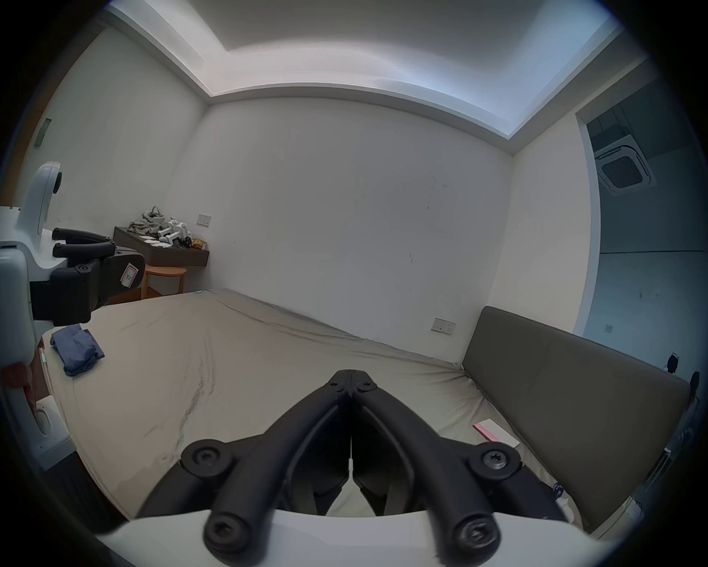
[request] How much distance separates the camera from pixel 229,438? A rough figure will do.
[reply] The estimated depth of pixel 229,438 from the camera is 0.37 meters.
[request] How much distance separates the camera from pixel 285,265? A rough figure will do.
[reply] The estimated depth of pixel 285,265 from the camera is 1.49 meters.
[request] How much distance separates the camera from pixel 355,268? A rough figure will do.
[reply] The estimated depth of pixel 355,268 from the camera is 1.45 meters.
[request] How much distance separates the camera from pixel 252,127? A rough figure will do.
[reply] The estimated depth of pixel 252,127 from the camera is 1.44 meters.
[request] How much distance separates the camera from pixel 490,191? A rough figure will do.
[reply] The estimated depth of pixel 490,191 from the camera is 1.33 meters.
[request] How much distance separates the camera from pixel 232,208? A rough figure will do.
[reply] The estimated depth of pixel 232,208 from the camera is 1.50 meters.
